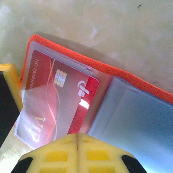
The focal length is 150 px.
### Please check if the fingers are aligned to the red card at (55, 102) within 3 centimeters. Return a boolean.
True

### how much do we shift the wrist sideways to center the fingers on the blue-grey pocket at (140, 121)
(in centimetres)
Right: 4.0 centimeters.

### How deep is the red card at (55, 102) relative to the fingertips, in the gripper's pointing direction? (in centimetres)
2.9 centimeters.

